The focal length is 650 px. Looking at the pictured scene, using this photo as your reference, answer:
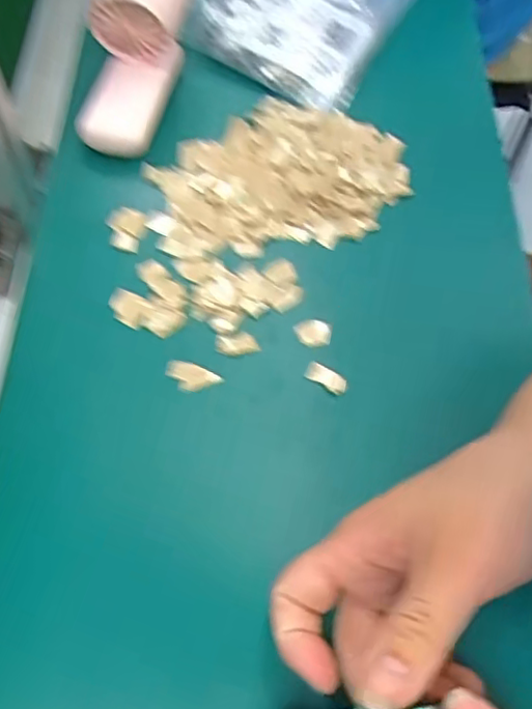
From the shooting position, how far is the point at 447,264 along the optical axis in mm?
402

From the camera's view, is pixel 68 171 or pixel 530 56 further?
pixel 530 56

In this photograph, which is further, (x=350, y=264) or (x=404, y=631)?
(x=350, y=264)

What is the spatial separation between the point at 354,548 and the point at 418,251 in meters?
0.215

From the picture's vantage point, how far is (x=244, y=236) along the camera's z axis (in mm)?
400

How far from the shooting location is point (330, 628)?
261 millimetres

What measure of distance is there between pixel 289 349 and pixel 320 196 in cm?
10.8

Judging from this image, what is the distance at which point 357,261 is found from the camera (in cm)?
40.0

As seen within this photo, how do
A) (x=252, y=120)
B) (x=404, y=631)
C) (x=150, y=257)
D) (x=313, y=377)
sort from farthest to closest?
1. (x=252, y=120)
2. (x=150, y=257)
3. (x=313, y=377)
4. (x=404, y=631)

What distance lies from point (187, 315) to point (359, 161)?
0.511 ft

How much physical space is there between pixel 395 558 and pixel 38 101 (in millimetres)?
422

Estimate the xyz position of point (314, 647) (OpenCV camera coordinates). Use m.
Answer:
(0.018, 0.112, 0.246)

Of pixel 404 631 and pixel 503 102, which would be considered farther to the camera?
pixel 503 102

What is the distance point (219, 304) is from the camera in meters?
0.374

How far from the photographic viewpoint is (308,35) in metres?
0.466

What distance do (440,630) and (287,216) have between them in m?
0.264

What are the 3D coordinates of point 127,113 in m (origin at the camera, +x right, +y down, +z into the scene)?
(-0.092, -0.158, 0.426)

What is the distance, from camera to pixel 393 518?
249 mm

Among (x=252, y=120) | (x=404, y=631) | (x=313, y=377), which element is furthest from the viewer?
(x=252, y=120)

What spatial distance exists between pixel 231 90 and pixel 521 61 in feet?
1.965

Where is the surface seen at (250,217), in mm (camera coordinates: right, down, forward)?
(-10, -84, 402)

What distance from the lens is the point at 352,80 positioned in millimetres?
458

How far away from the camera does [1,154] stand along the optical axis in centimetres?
35.2
